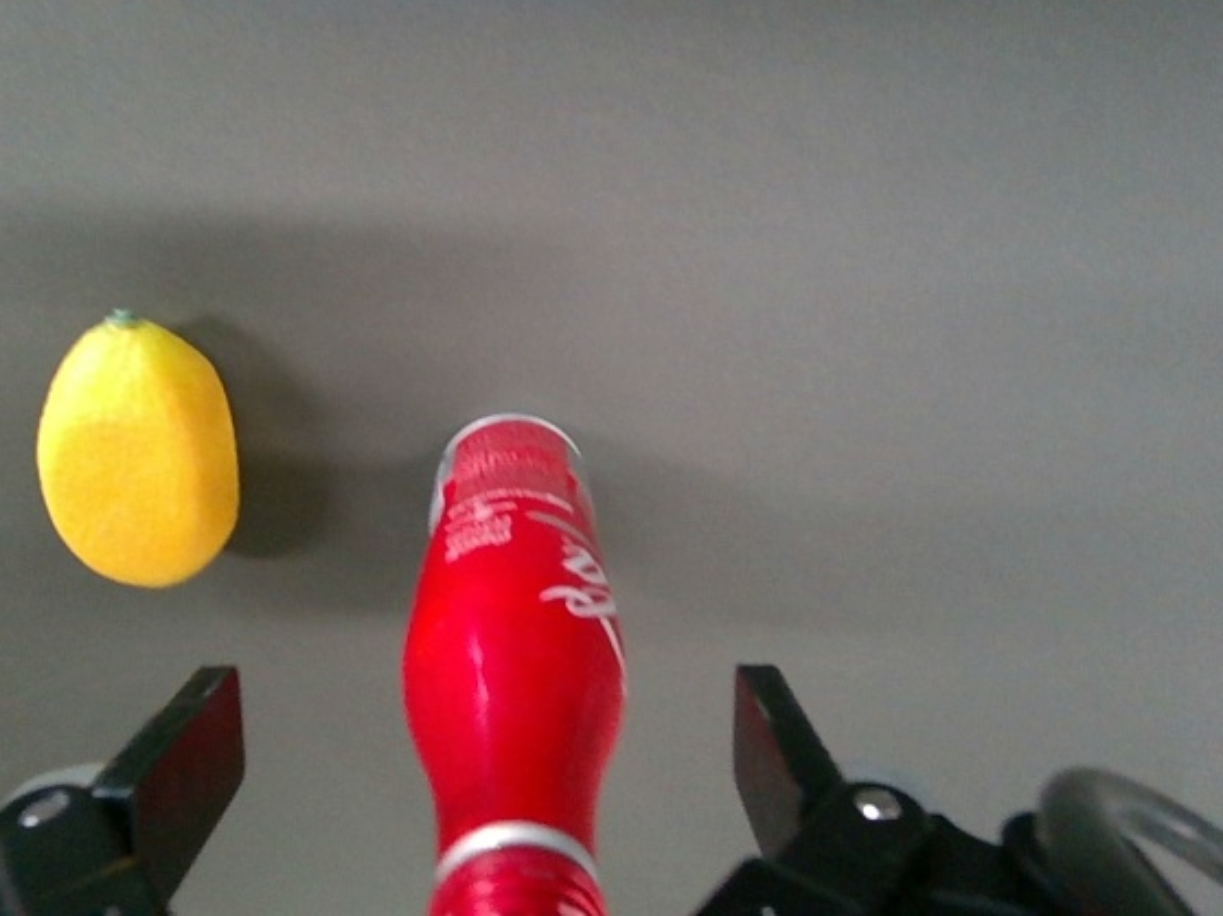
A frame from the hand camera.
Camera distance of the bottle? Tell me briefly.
The bottle sits about 15.8 cm away.
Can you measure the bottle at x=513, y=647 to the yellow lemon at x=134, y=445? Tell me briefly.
Looks like 12.7 cm.
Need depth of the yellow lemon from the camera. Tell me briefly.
Roughly 22.4 cm from the viewpoint.
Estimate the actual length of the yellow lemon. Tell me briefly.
My estimate is 7.5 cm.
